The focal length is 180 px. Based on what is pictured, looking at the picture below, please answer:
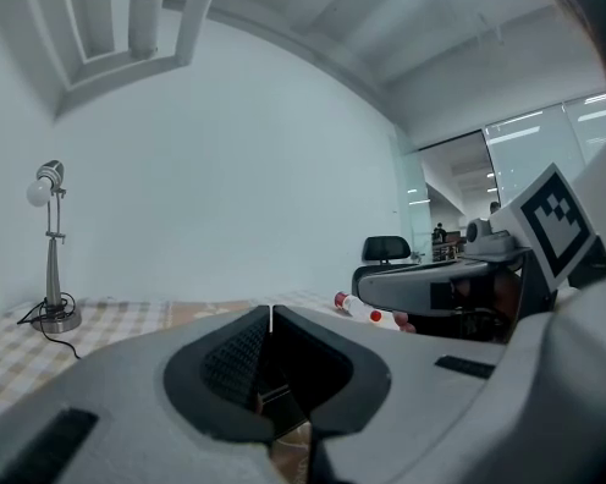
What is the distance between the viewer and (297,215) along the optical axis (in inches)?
37.49

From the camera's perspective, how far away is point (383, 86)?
7.497 feet

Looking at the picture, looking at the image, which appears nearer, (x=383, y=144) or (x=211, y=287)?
(x=211, y=287)

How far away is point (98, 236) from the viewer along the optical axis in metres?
0.406

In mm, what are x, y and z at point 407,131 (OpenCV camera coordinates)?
(1665, -1611, 2402)

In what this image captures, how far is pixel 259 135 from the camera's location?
0.809 metres

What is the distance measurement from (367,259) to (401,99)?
2.730m

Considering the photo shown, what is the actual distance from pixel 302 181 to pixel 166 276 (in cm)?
80.0

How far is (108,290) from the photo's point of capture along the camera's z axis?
43.1 centimetres

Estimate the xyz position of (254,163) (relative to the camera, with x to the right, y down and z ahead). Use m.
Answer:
(-0.221, -0.372, 0.795)

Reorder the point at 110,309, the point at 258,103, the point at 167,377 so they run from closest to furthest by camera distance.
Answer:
the point at 167,377
the point at 110,309
the point at 258,103

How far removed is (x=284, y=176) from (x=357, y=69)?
233.6 centimetres

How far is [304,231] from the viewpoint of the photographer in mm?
984

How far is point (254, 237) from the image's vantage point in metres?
0.799

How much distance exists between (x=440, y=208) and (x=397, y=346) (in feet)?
18.272

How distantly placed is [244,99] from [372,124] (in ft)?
4.389

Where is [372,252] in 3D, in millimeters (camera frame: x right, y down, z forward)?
(500, 80, 1340)

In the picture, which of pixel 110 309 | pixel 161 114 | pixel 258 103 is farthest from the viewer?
pixel 258 103

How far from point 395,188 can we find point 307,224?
1.230 m

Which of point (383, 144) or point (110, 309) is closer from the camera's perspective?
point (110, 309)

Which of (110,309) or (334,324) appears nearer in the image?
(334,324)

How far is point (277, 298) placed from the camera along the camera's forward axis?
0.804 meters

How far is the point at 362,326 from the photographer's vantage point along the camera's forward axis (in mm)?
82
